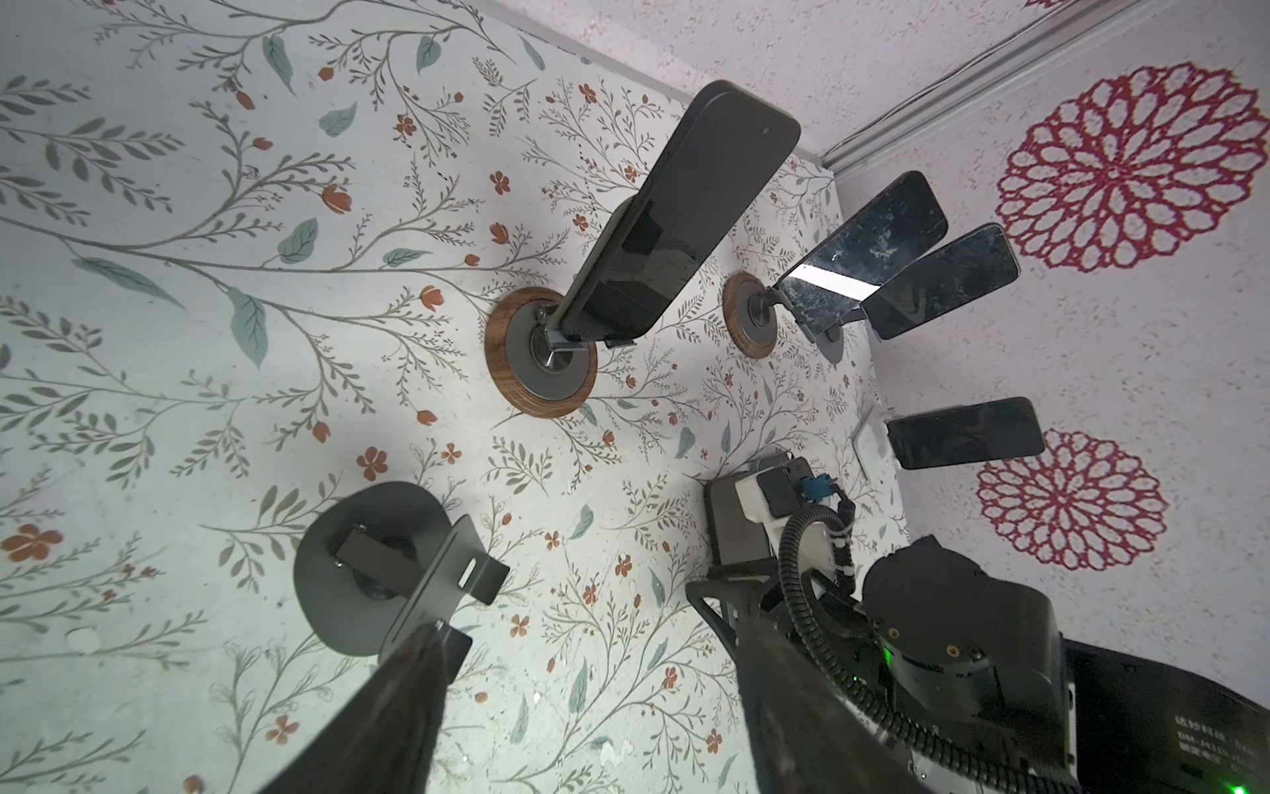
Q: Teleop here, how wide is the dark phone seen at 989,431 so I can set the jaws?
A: 68 mm.
